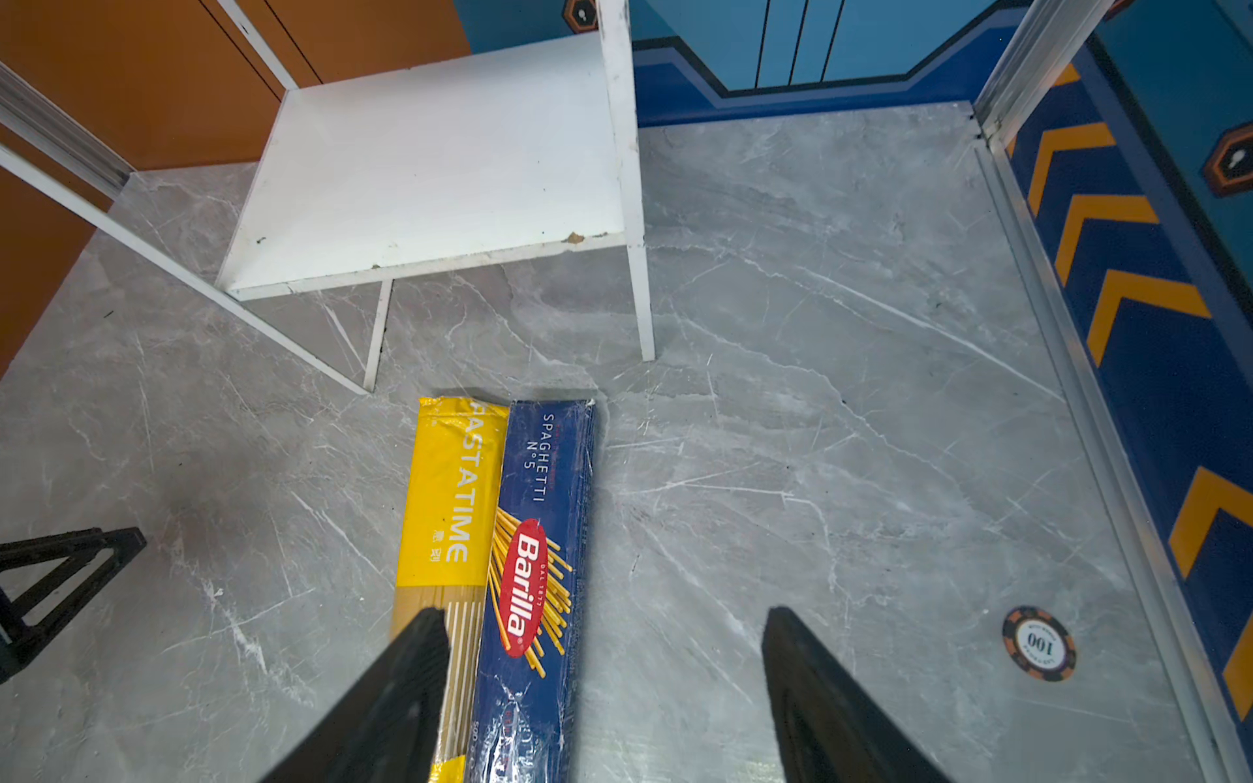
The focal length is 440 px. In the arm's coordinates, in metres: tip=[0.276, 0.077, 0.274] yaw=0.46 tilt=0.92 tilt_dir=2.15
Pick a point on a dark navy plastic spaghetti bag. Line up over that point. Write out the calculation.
Dark navy plastic spaghetti bag: pixel (524, 691)
Going straight down, the gripper lands at: (661, 609)
Offset right in the picture ≈ -0.090 m
Offset up in the picture ≈ -0.044 m
Picture right, in the arm's axes = (cos(yaw), sin(yaw)) = (cos(0.46), sin(0.46)) = (0.896, 0.444)
Picture up, in the arm's axes = (-sin(yaw), cos(yaw)) = (-0.444, 0.896)
Move = offset right × picture right + offset up × picture up = -0.090 × (0.896, 0.444) + (-0.044) × (-0.444, 0.896) = (-0.061, -0.079) m
New position = tip + move = (0.276, 0.077) + (-0.061, -0.079) = (0.215, -0.002) m
Distance to move = √((-0.061)² + (-0.079)²) = 0.100 m
Already lined up (within 0.02 m)? 0.100 ≥ 0.02, so no
